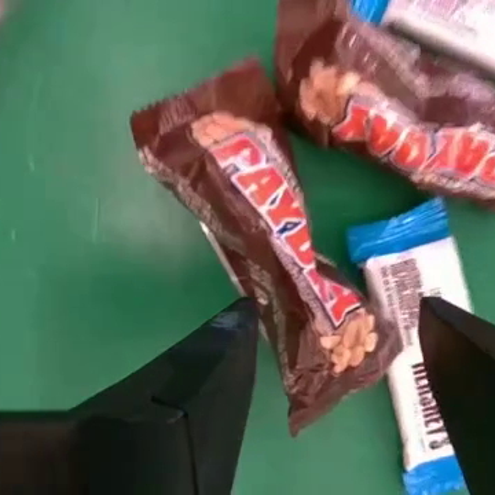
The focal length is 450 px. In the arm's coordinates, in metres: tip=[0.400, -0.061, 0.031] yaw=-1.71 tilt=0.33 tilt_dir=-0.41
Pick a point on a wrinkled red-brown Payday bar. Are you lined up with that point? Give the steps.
Wrinkled red-brown Payday bar: at (268, 241)
Spot straight below the gripper: (347, 318)
Offset right in the picture: about -0.021 m
Offset up in the picture: about 0.019 m
Picture right, in the arm's axes = (cos(yaw), sin(yaw)) = (cos(-1.71), sin(-1.71)) = (-0.139, -0.990)
Picture up, in the arm's axes = (-sin(yaw), cos(yaw)) = (0.990, -0.139)
Move = offset right * picture right + offset up * picture up = -0.021 * (-0.139, -0.990) + 0.019 * (0.990, -0.139) = (0.022, 0.018) m
New position = tip + move = (0.400, -0.061) + (0.022, 0.018) = (0.422, -0.043) m
Length of the move = sqrt(0.022^2 + 0.018^2) = 0.028 m
Lined up (within 0.02 m)? 0.028 >= 0.02, so no
